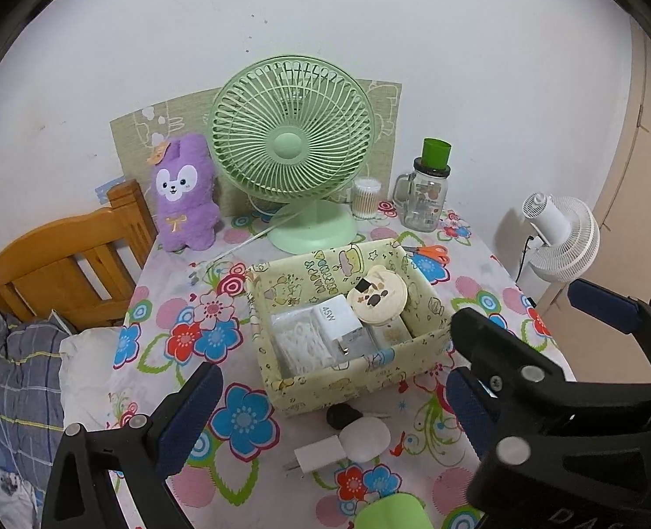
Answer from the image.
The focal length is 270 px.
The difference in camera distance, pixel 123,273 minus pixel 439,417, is 31.2 cm.
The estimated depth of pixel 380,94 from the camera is 46.2 cm.
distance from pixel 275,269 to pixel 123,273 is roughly 54.3 cm
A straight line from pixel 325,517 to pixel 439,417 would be 17.4 cm long.
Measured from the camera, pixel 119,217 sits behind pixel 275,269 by 14.4 cm.
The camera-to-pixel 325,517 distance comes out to 17.9 cm.
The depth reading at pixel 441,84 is 45.3 cm.
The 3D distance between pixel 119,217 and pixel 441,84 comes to 75.4 cm.
